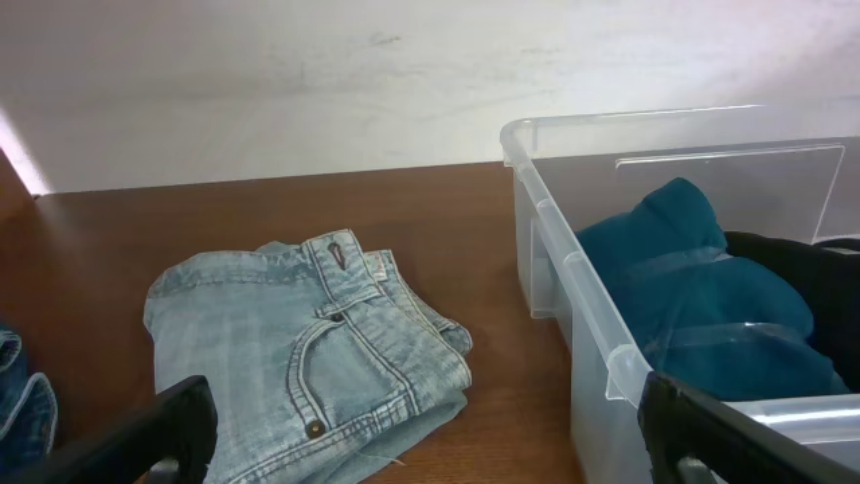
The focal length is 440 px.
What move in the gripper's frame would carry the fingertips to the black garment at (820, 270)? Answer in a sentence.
It's 260 millimetres to the right, 71 millimetres down and 180 millimetres forward.

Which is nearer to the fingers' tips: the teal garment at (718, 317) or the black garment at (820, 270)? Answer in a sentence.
Given the teal garment at (718, 317) and the black garment at (820, 270), the closer one to the gripper is the teal garment.

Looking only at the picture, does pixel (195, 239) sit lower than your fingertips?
No.

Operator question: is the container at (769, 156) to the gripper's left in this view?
no

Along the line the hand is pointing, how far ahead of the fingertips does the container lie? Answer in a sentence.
Ignoring sideways offset, the container is ahead of the fingertips along the approach axis by 284 millimetres.

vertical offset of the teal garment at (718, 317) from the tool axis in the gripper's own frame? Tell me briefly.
Go 76 millimetres down.

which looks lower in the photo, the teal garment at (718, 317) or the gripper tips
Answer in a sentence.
In the photo, the gripper tips appear lower than the teal garment at (718, 317).

